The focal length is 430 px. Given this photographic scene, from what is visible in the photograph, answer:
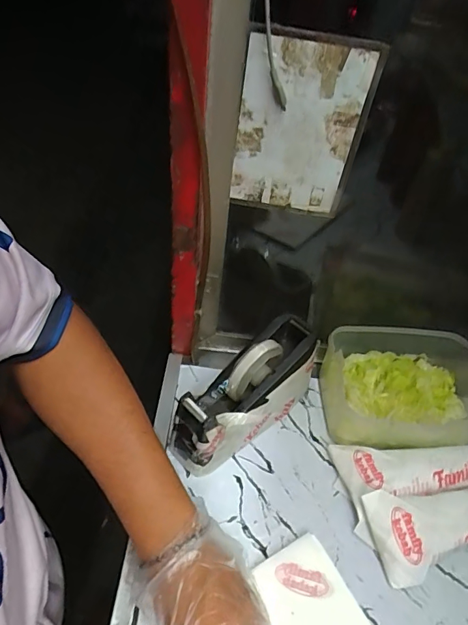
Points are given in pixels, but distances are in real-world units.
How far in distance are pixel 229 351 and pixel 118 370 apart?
22.7 cm

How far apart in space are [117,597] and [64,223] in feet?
1.363

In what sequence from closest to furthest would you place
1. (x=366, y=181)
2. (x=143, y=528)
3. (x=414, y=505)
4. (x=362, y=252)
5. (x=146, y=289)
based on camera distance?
1. (x=143, y=528)
2. (x=414, y=505)
3. (x=146, y=289)
4. (x=362, y=252)
5. (x=366, y=181)

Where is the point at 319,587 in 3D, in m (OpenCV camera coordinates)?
(0.084, 0.270, 0.420)

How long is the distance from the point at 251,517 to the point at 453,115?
694 millimetres

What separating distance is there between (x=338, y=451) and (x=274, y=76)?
0.406 meters

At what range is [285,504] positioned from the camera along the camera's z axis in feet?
1.570

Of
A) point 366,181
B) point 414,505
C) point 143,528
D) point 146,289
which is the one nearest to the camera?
point 143,528

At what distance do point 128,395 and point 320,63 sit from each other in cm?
32.9

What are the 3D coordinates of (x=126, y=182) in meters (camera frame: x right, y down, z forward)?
(-0.118, -0.142, 0.466)

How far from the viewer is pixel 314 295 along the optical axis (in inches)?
26.73

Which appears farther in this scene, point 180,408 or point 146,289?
point 146,289

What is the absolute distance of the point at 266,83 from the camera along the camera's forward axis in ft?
1.171

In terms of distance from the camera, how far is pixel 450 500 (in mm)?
455

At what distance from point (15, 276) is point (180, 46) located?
0.730 ft

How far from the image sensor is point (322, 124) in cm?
37.4

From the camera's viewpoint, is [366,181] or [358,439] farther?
[366,181]

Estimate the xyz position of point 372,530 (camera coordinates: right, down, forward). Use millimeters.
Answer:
(143, 225, 443)

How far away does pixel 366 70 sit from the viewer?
13.26 inches

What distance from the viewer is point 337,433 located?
516 mm

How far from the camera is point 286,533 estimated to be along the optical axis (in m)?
0.458

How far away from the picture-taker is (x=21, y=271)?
1.166ft
